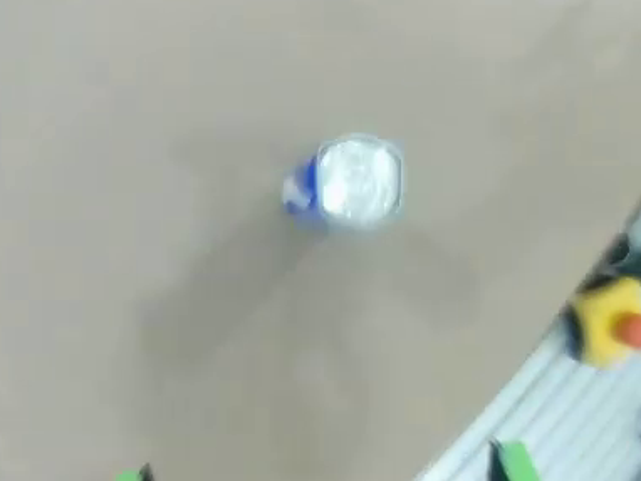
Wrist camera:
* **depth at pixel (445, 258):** 46.5 cm.
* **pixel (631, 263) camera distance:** 62.3 cm.
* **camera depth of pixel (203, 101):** 43.0 cm.
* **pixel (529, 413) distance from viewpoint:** 63.2 cm.
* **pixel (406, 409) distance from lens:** 46.1 cm.
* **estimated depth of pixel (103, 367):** 41.8 cm.
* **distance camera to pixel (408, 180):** 45.8 cm.
